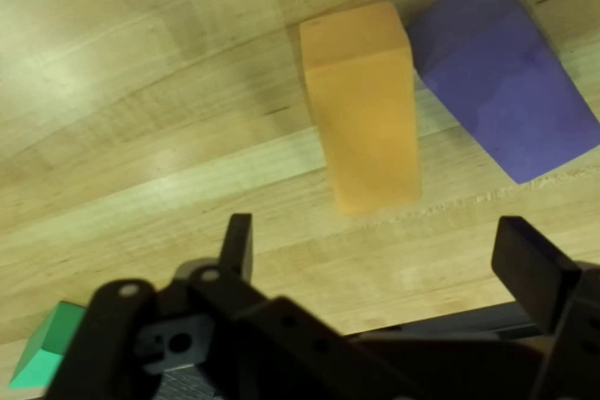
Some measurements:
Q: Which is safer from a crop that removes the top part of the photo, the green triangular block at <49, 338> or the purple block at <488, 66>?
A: the green triangular block
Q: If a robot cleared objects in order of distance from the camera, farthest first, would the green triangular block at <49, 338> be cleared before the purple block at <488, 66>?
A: yes
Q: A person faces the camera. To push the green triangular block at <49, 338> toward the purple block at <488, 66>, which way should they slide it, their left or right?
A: left
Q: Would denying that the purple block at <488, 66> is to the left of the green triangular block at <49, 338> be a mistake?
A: no
